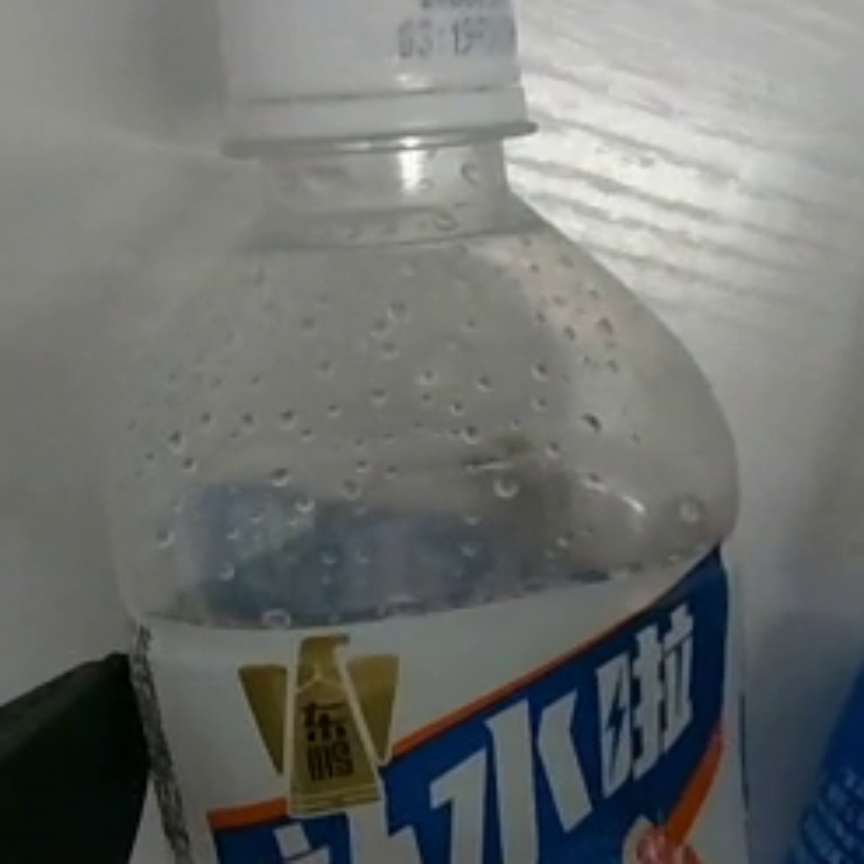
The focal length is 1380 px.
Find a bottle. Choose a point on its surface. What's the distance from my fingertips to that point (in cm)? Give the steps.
Where the fingertips would meet: at (531, 687), depth ≈ 14.9 cm
Bottle: at (428, 470), depth ≈ 12.6 cm
Ahead = object depth - fingertip depth = 12.6 - 14.9 = -2.3 cm
Right of the fingertips ≈ -0.8 cm
Down from the fingertips ≈ -2.3 cm
Distance = √(ahead² + right² + down²) = √((-2.3)² + (-0.8)² + (-2.3)²) = 3.3 cm
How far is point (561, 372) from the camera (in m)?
0.131
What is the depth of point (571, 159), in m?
0.183
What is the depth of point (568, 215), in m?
0.185
